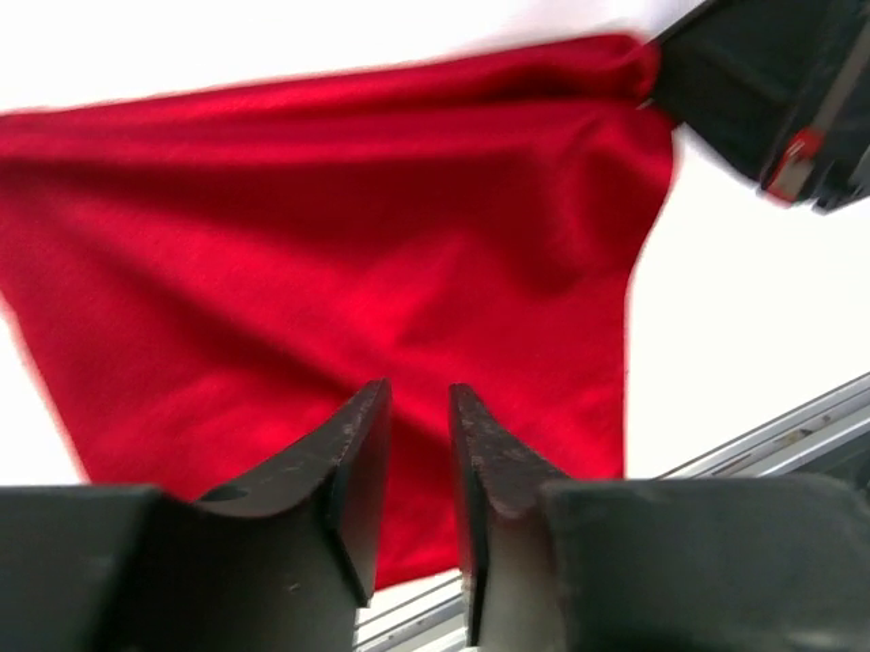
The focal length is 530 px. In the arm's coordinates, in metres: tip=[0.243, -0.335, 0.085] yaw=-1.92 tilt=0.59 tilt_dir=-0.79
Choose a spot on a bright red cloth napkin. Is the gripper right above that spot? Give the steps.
Bright red cloth napkin: at (231, 257)
Spot straight below the gripper: (376, 316)
Offset right in the image ~ -0.050 m
Offset up in the image ~ 0.027 m
Image right, in the arm's axes = (cos(yaw), sin(yaw)) = (cos(-1.92), sin(-1.92)) = (-0.342, -0.940)
Image up, in the arm's axes = (-sin(yaw), cos(yaw)) = (0.940, -0.342)
Move = offset right * image right + offset up * image up = -0.050 * (-0.342, -0.940) + 0.027 * (0.940, -0.342) = (0.042, 0.038) m
Goal = tip + move = (0.243, -0.335) + (0.042, 0.038) = (0.285, -0.297) m
Distance to move = sqrt(0.042**2 + 0.038**2) = 0.057 m
Lined up (within 0.02 m)? 0.057 >= 0.02, so no
